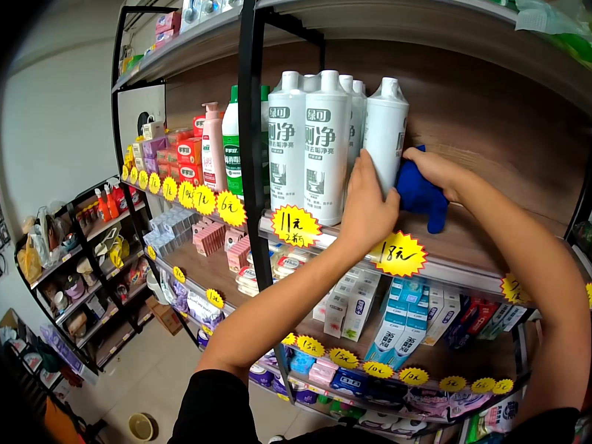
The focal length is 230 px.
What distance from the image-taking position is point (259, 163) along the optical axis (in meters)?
0.41

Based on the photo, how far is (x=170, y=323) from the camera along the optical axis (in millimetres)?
1688

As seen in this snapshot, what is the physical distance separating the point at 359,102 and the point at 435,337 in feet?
2.29

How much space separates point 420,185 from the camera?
316 millimetres

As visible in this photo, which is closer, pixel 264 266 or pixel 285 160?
pixel 285 160

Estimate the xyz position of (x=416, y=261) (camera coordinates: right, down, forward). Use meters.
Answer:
(0.195, 0.065, 0.327)

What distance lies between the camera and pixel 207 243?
99.1 cm

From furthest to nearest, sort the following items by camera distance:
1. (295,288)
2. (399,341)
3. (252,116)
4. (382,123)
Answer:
(399,341), (252,116), (382,123), (295,288)

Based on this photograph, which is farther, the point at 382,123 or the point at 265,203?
the point at 265,203

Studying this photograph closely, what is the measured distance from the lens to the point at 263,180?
0.45 m

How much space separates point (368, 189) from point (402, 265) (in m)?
0.14

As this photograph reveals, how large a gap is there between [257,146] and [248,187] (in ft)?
0.26

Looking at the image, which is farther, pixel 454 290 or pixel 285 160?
pixel 454 290

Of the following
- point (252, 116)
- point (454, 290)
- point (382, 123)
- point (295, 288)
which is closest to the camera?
point (295, 288)

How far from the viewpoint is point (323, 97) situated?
0.30 m

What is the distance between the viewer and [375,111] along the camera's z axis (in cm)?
31.7

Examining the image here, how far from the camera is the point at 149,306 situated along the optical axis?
1.76 meters

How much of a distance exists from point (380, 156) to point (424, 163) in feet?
0.25

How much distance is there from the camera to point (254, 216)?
0.45 m

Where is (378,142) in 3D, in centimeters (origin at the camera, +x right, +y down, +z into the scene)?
(13.4, -13.2, 33.9)

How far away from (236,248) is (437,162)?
0.78 metres

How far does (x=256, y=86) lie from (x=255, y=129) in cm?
8.2

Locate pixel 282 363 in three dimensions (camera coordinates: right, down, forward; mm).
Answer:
(-74, 597, 823)
